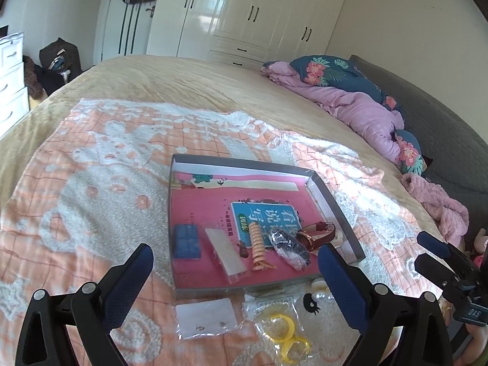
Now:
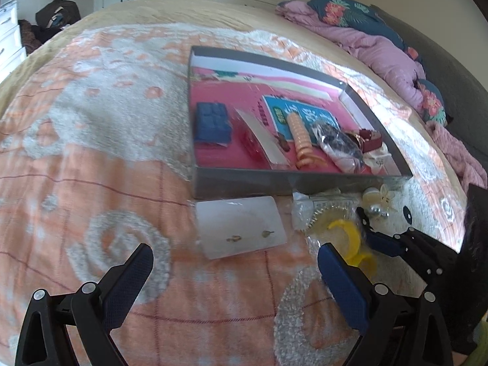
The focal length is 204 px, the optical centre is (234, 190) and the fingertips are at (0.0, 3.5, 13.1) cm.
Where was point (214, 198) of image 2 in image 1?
[188, 301]
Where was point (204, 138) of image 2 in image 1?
[181, 256]
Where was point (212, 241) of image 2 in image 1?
[186, 329]
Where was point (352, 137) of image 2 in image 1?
[303, 238]
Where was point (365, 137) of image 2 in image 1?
[321, 230]
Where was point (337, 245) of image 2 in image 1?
[277, 329]
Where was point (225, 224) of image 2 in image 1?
[195, 319]
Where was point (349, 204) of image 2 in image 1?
[289, 300]
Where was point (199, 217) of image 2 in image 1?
[178, 315]
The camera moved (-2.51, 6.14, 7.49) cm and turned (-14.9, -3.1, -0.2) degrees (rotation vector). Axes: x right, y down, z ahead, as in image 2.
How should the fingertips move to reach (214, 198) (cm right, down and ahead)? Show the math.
Match in image 1: (188, 301)
Lens distortion: too large to triangulate
Depth by eye ≈ 15.8 cm
Right of the camera = (x - centre x) · depth / focal length = (214 - 234) · 15.8 / 204 = -1.5 cm
Down from the camera = (y - centre y) · depth / focal length = (198 - 190) · 15.8 / 204 = 0.6 cm
Offset = (right, down, depth) - fingertips = (-1.5, 0.6, 15.8) - (0.0, 3.5, 13.1) = (-1.5, -2.9, 2.7) cm
If I closed now, would that point be between the fingertips? no
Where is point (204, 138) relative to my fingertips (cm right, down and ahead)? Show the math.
Match in image 1: (181, 256)
Lens distortion: too large to triangulate
Depth by eye ≈ 16.9 cm
Right of the camera ≈ -2.5 cm
Down from the camera ≈ -4.5 cm
Offset = (right, down, depth) - fingertips = (-2.5, -4.5, 16.9) - (0.0, 3.5, 13.1) = (-2.5, -8.0, 3.8) cm
If I closed now, would that point be between the fingertips? no
